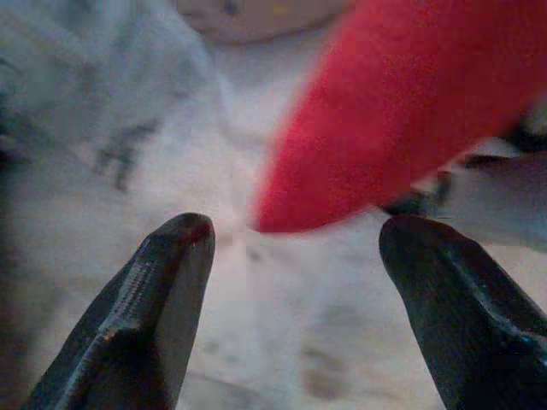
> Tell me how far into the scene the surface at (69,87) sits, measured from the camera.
From where the picture was taken, the surface at (69,87) is about 89.8 centimetres away.
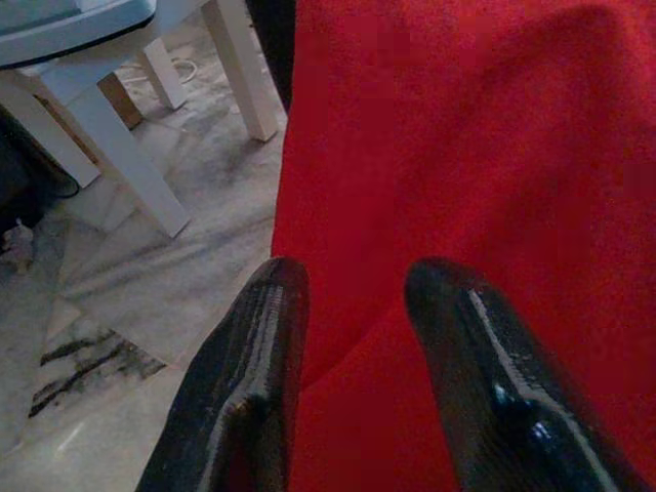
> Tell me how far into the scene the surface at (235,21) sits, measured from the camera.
From where the picture was taken, the surface at (235,21) is about 67.1 centimetres away.
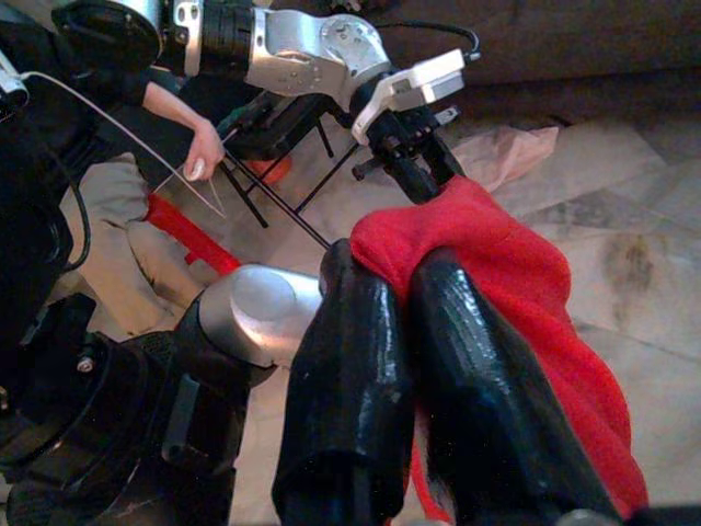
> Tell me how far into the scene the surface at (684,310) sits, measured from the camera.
From where the picture was taken, the surface at (684,310) is about 82.4 centimetres away.
